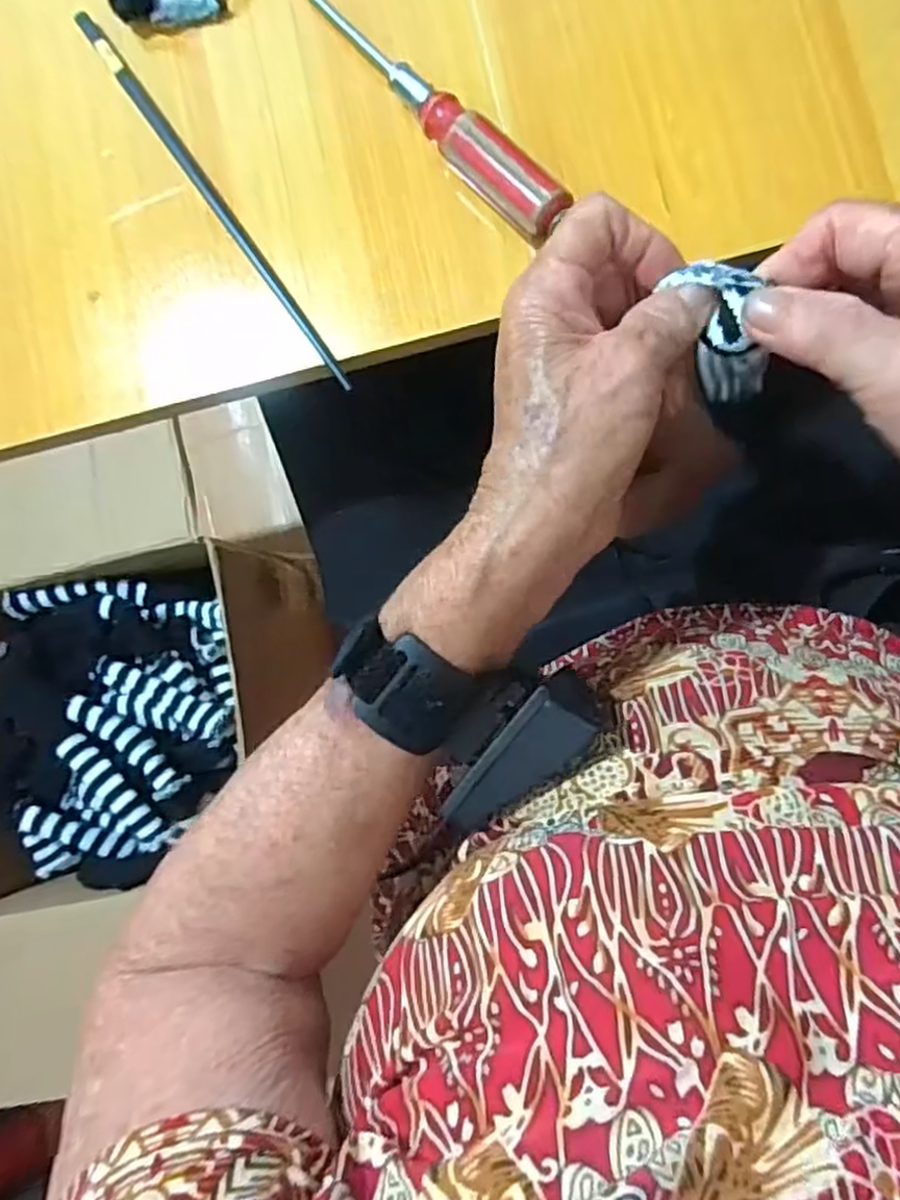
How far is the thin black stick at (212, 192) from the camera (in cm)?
34.1
